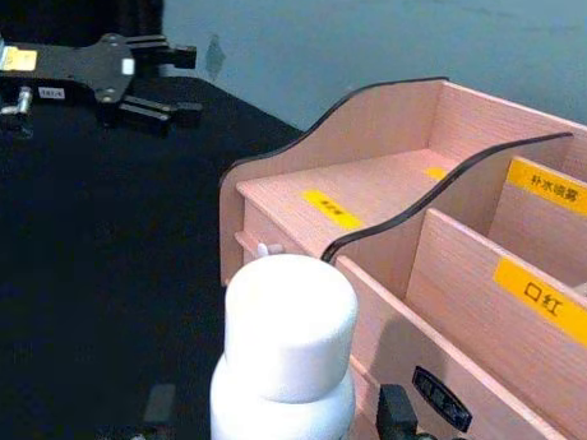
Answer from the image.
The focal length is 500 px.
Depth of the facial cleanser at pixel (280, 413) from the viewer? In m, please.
0.133 m.

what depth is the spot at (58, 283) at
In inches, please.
13.9 in.

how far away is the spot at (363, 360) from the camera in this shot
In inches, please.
9.7 in.

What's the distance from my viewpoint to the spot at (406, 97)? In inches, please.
14.9 in.

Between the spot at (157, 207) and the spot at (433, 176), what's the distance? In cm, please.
24.9 cm.

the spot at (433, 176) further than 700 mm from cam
No.

